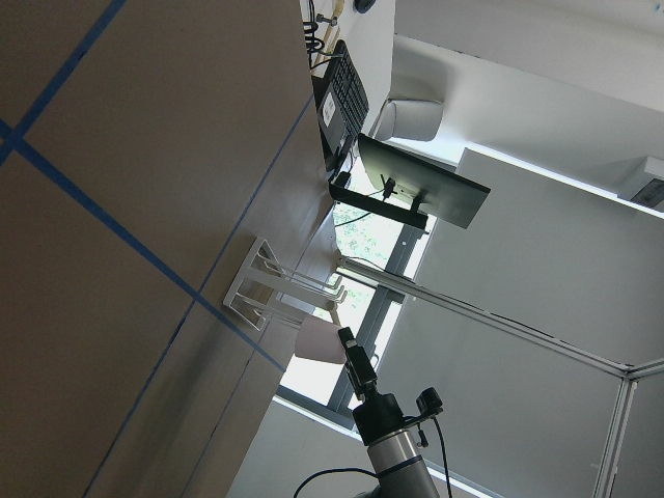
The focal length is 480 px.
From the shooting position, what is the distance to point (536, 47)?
2.208m

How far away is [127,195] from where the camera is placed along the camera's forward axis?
47.8cm

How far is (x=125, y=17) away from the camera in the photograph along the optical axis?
39.3 cm

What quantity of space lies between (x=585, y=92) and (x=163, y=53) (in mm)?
2206

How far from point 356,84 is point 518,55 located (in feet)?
4.131

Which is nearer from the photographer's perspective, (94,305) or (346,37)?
(94,305)

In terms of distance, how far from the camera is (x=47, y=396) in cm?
47.5

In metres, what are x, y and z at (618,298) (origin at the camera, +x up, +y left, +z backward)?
(-0.248, -1.528, -2.570)

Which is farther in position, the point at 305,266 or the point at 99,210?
the point at 305,266

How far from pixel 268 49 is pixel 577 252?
2.479 m

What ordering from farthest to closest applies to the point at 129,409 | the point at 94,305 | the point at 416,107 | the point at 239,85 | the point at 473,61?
1. the point at 416,107
2. the point at 473,61
3. the point at 129,409
4. the point at 239,85
5. the point at 94,305

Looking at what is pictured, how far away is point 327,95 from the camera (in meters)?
1.006

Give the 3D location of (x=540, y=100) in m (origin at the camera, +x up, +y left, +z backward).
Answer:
(0.727, -0.994, -2.309)

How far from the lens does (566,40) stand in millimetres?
2193

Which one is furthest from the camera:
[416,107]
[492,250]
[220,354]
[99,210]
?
[492,250]

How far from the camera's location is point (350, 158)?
1.579m

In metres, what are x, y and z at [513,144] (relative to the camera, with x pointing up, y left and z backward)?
(0.595, -1.003, -2.680)

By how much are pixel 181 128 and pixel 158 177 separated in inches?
2.33

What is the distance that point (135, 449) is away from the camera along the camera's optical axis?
0.700m

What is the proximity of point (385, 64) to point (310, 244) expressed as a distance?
769 mm

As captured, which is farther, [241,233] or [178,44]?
[241,233]

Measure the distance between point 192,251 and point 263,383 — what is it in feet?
2.273

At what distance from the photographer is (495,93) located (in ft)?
7.870
